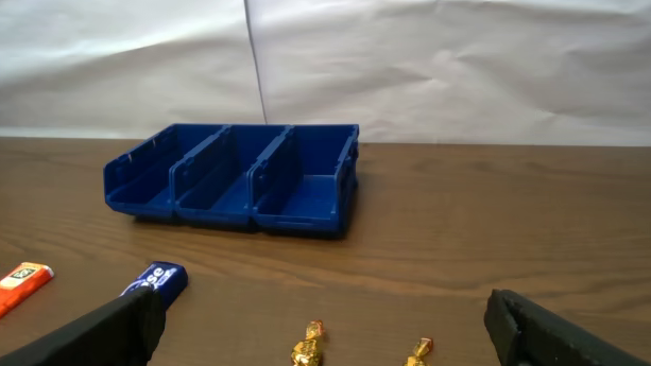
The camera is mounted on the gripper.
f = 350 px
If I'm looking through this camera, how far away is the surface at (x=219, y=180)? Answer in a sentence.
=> The surface at (x=219, y=180) sits about 478 millimetres away.
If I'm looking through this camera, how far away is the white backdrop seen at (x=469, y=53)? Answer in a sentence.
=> The white backdrop seen at (x=469, y=53) sits about 498 millimetres away.
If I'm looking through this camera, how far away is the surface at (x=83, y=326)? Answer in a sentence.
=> The surface at (x=83, y=326) sits about 70 millimetres away.
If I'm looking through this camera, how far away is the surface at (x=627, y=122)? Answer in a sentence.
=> The surface at (x=627, y=122) sits about 501 millimetres away.
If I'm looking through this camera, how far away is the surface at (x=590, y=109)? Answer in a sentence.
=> The surface at (x=590, y=109) sits about 502 millimetres away.
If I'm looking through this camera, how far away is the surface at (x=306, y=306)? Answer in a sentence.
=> The surface at (x=306, y=306) sits about 312 millimetres away.
